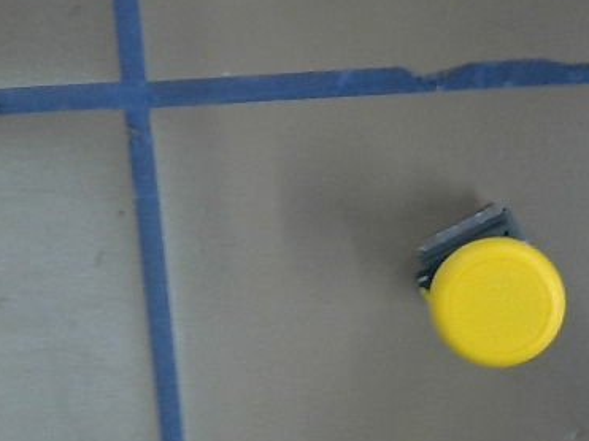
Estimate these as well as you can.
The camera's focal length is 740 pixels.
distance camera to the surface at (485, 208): 27.7cm
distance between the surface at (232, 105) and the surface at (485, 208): 10.4cm
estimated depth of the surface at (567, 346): 28.1cm
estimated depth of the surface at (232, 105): 28.6cm
